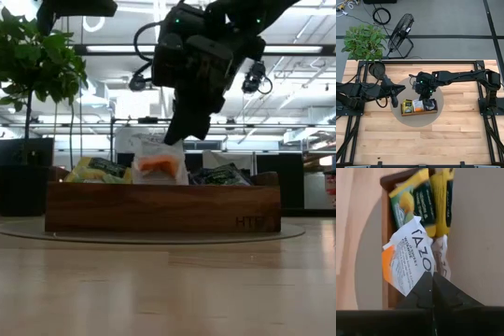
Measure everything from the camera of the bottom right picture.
the packet seen at [413, 261] camera range (meters) = 0.123
point [493, 206] distance from viewpoint (meters) = 0.206
depth at point [357, 219] (meters) = 0.267
far object point [493, 230] vs point [362, 276] = point [362, 276]
depth at point [500, 257] (meters) = 0.193
depth reading for point [450, 194] (meters) = 0.148
point [365, 279] z distance from camera (meters) = 0.241
straight-line distance point [362, 276] to the packet seen at [413, 261] (meters) = 0.153
